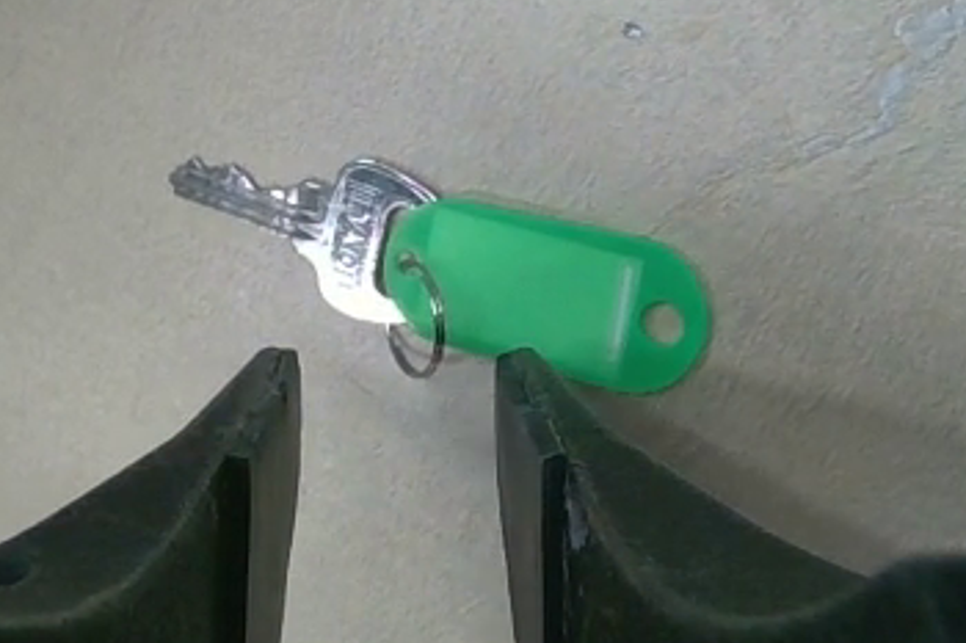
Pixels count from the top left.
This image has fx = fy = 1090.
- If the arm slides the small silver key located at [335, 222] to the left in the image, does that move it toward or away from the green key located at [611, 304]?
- away from
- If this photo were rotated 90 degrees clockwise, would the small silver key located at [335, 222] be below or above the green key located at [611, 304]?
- above
